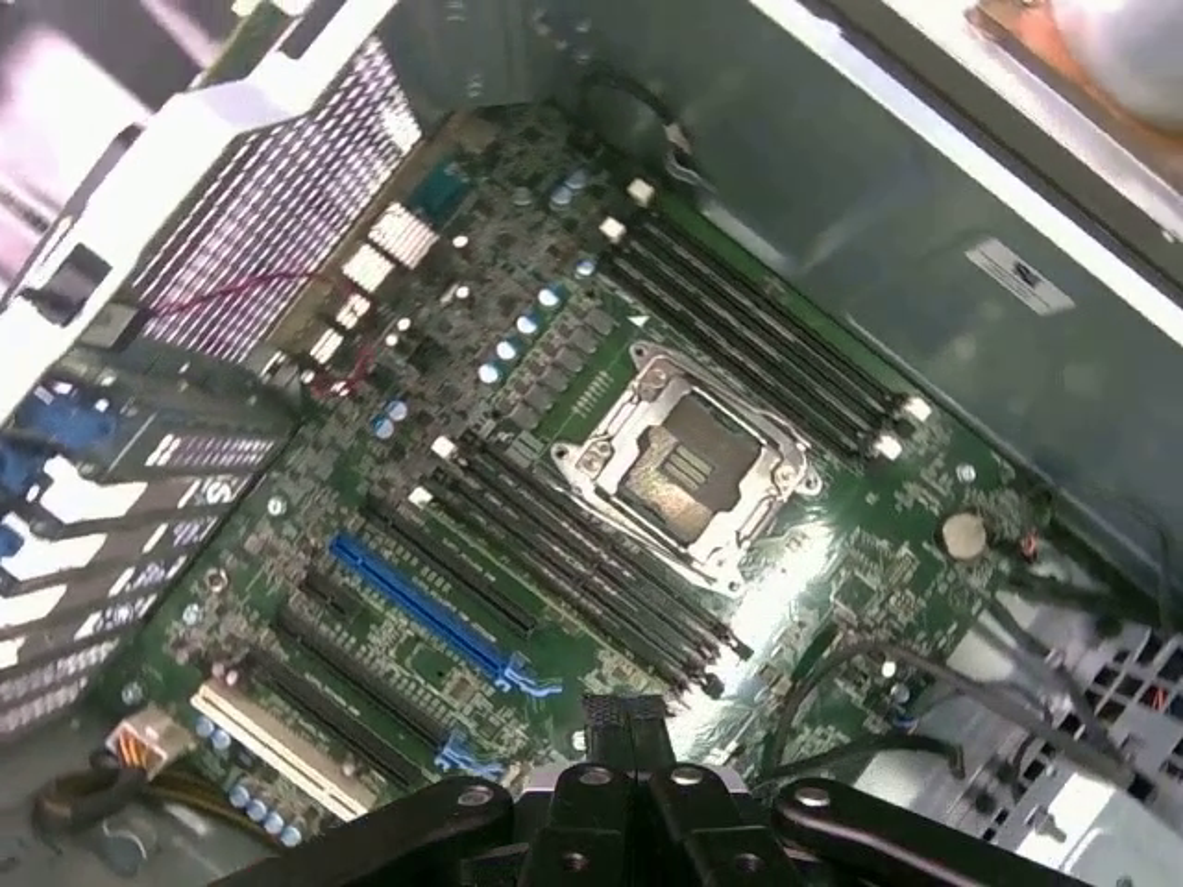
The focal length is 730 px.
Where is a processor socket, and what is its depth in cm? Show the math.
Pixel: (688, 466)
Edges: (612, 407), (764, 528)
Apparent size = sqrt((764 - 612)^2 + (528 - 407)^2) = 194 px
Real size: about 8.4 cm
Distance = focal length * real size / apparent size = 730 * 8.4 / 194 = 31.6 cm
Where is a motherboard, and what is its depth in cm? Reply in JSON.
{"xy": [588, 461], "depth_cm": 30.9}
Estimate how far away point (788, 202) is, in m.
0.259
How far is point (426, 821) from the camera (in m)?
0.094
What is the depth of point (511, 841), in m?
0.100
